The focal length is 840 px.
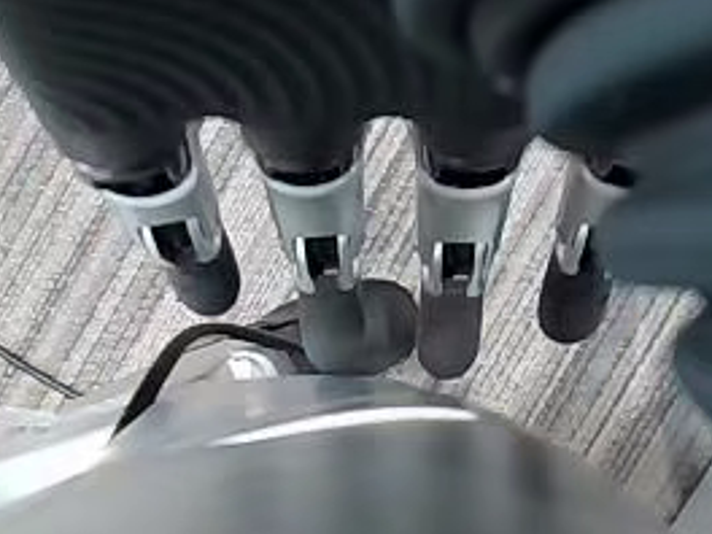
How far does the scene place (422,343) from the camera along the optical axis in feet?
0.576

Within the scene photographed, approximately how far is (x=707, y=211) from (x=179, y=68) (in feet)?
0.173

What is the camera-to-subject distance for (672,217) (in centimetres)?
6.7

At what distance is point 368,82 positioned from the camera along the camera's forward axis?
9.0 cm

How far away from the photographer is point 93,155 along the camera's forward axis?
110mm

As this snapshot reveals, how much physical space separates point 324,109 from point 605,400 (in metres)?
0.528

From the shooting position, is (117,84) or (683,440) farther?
(683,440)

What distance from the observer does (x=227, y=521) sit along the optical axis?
11.4cm

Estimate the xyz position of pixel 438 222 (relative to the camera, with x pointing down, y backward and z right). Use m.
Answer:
(-0.007, -0.143, 0.014)

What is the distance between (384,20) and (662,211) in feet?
0.101

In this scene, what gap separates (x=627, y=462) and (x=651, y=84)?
565 millimetres

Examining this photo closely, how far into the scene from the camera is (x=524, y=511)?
144mm

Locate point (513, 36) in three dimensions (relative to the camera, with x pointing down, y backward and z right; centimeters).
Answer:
(-1.7, -7.0, 1.3)

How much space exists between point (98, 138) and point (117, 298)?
1.540 feet

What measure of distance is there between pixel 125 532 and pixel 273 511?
0.022 metres

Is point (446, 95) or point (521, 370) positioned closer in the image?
point (446, 95)

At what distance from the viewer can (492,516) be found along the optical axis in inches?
5.01

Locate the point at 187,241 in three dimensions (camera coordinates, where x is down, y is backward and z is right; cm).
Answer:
(-0.4, -15.4, -2.9)

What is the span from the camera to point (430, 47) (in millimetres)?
78

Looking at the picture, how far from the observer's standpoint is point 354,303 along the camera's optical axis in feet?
0.585
